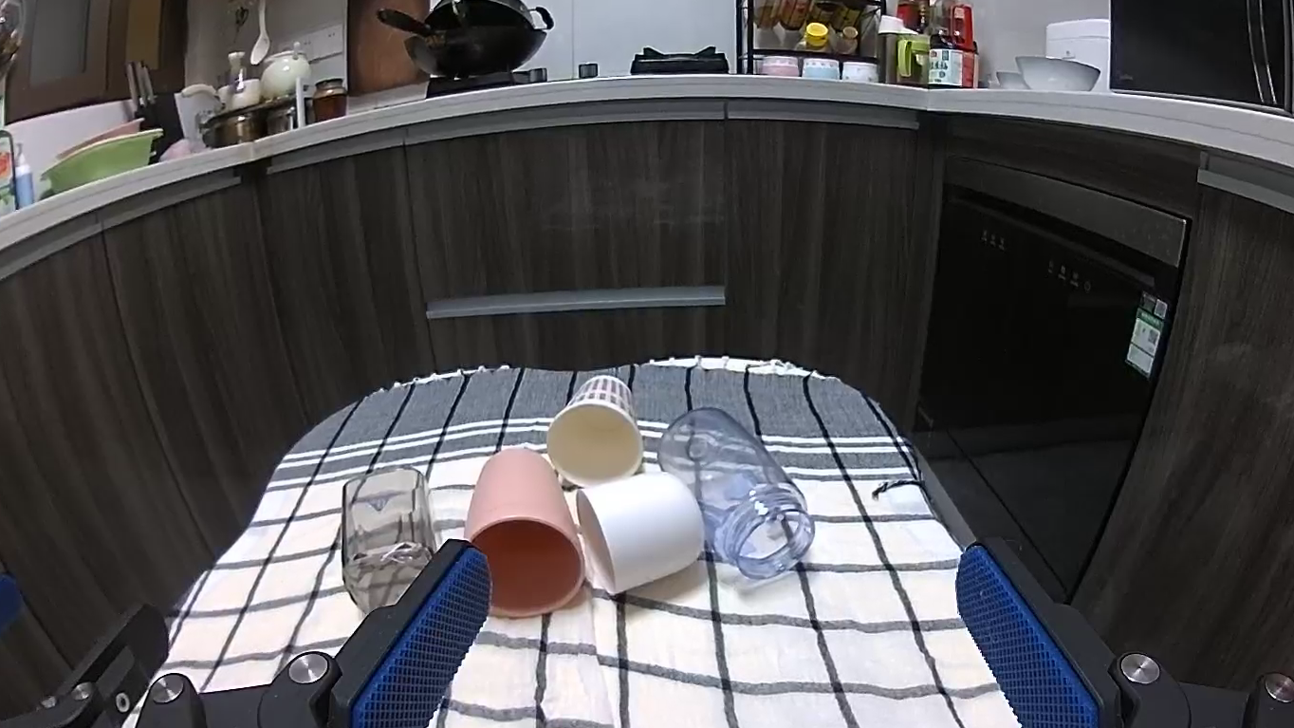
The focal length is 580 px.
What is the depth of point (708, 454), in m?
0.376
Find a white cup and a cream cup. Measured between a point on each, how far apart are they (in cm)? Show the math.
White cup: at (641, 530), depth ~ 32.5 cm
Cream cup: at (597, 425), depth ~ 42.8 cm
Difference in the image plane ~ 7.0 cm
Depth difference = 42.8 - 32.5 = 10.3 cm
Total distance = sqrt(difference in the image plane**2 + depth difference**2) = sqrt(7.0**2 + 10.3**2) = 12.5 cm
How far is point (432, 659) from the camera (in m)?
0.081
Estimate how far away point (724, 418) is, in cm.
41.2
